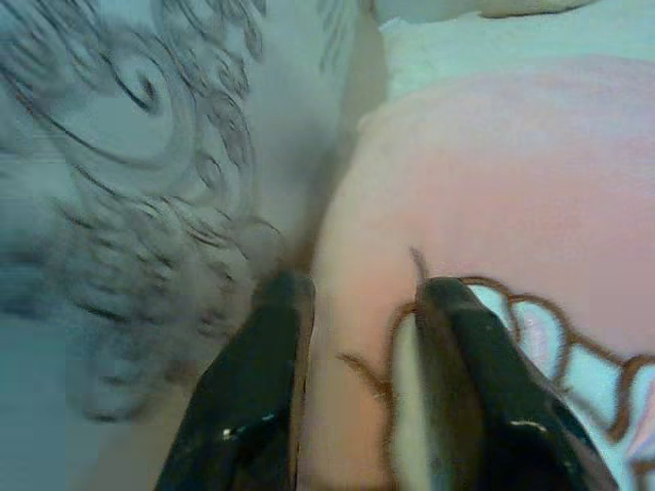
Prompt: How far back from the lens is pixel (293, 215)?
1. 198 mm
2. 764 mm
3. 310 mm
4. 487 mm
Response: 1

Prompt: Need to know how much deeper pixel (234, 183) is than pixel (25, 95).
1. 123 mm
2. 70 mm
Response: 2

Prompt: What is the distance between the camera and pixel (229, 213)?
1. 99 mm
2. 154 mm
3. 238 mm
4. 64 mm
Response: 2

